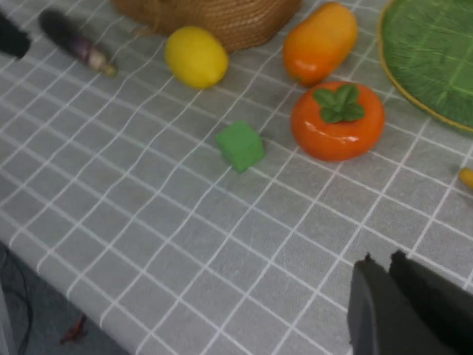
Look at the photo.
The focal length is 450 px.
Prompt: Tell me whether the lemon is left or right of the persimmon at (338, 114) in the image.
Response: Left.

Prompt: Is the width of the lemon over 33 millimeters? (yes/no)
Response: Yes.

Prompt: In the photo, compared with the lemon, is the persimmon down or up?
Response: Down.

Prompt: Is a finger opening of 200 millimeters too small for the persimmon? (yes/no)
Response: No.

